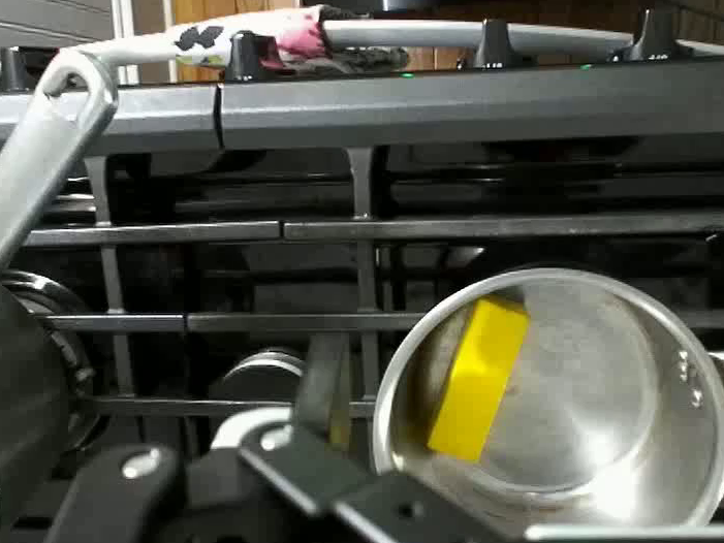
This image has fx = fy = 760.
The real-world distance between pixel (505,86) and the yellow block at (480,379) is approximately 15 cm.
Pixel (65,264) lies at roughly 48 cm from the camera.
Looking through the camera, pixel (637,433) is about 40 cm away.
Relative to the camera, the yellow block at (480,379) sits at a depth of 38 cm.
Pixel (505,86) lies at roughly 38 cm from the camera.
